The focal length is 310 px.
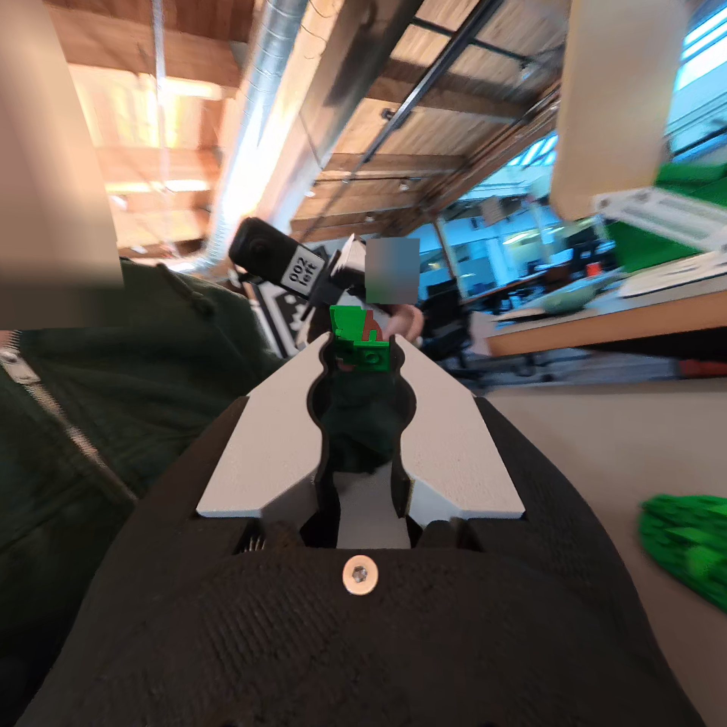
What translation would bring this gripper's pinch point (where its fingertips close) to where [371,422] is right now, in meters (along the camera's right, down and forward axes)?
(0.009, 0.081, 0.194)

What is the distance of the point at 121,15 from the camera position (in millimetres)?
2124

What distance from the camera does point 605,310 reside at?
34.0cm

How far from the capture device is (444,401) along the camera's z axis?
9.3 centimetres

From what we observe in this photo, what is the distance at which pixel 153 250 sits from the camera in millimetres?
4557

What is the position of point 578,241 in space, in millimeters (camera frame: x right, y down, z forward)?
(2719, -1553, 3867)

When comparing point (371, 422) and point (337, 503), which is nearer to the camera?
point (337, 503)

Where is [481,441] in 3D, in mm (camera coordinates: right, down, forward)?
(31, 20, 79)

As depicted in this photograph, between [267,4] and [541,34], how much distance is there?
385.2 centimetres

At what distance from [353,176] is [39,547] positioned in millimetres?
5499

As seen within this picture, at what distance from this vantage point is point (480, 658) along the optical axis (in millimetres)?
41

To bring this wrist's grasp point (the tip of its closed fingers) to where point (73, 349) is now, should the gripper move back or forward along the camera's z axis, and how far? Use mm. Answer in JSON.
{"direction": "forward", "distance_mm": 90}

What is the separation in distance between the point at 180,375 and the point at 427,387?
28.2cm

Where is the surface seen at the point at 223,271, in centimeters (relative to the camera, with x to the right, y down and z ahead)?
(-217.1, -143.1, 473.3)

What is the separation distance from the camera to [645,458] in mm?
213

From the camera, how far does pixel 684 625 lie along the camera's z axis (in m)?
0.120

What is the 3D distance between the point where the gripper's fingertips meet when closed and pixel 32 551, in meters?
0.229

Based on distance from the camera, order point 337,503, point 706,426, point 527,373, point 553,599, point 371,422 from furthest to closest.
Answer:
point 527,373, point 371,422, point 337,503, point 706,426, point 553,599

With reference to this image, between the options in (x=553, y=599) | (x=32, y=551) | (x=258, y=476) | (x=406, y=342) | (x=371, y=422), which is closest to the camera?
(x=553, y=599)

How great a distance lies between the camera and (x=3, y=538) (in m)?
0.171

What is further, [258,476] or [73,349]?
[73,349]

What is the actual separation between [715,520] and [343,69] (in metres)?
3.004

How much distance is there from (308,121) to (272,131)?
1.169ft

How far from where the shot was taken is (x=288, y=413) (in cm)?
8.9

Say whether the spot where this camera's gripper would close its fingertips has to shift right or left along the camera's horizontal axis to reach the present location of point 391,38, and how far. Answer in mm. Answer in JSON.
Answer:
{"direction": "right", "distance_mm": 169}

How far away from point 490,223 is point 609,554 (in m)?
4.779
